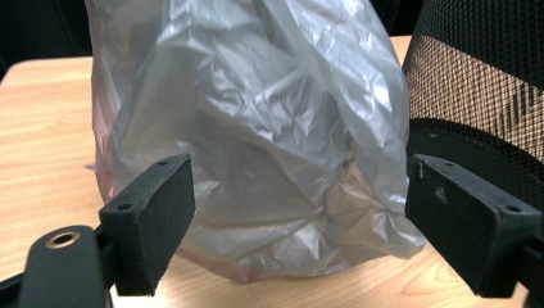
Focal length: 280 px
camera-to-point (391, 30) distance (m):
1.39
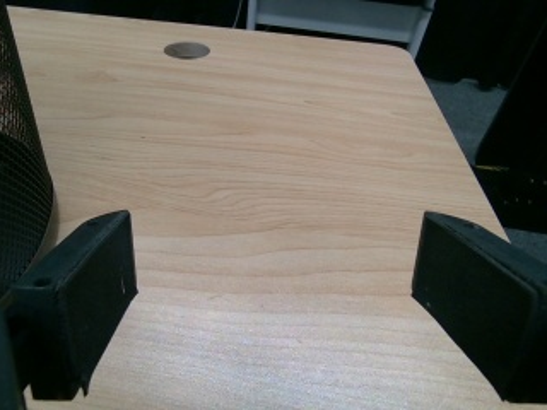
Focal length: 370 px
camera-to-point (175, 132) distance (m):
0.27
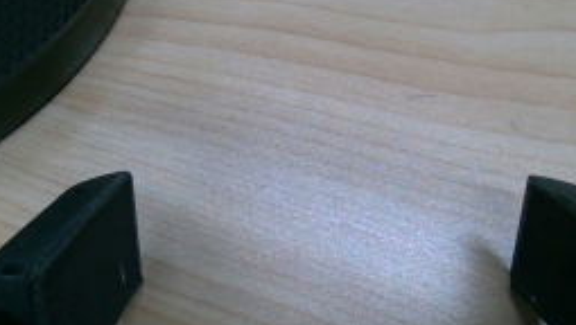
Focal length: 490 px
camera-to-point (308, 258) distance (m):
0.10
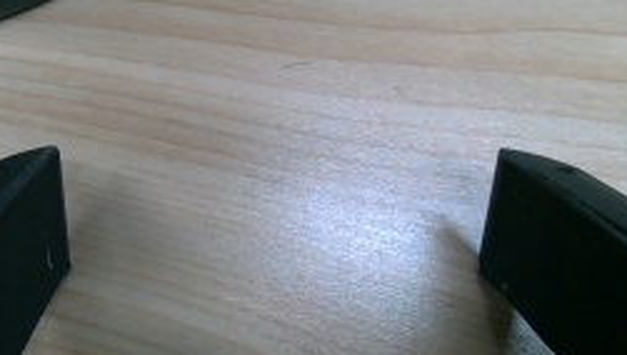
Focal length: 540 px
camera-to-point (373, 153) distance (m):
0.12
